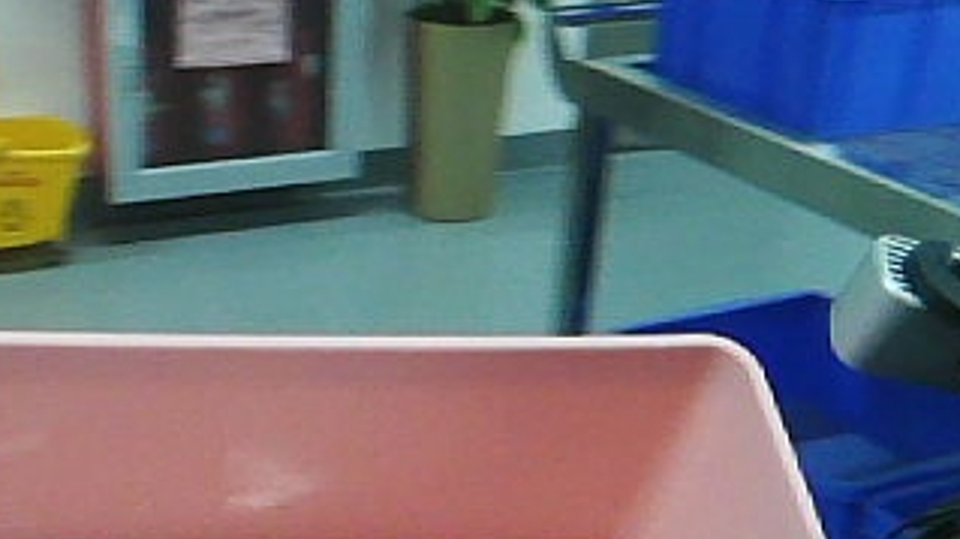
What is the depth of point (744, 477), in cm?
41.1
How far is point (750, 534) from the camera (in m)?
0.408
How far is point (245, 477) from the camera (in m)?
0.453
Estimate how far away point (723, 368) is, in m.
0.417
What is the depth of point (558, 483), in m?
0.460
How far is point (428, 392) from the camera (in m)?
0.422
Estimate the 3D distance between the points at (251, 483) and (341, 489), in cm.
2.8
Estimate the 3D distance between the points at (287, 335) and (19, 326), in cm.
7.2
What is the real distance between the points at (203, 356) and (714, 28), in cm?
156.8
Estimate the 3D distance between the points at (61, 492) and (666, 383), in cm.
18.4
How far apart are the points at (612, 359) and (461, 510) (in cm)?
7.9
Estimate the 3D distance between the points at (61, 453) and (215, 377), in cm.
5.8
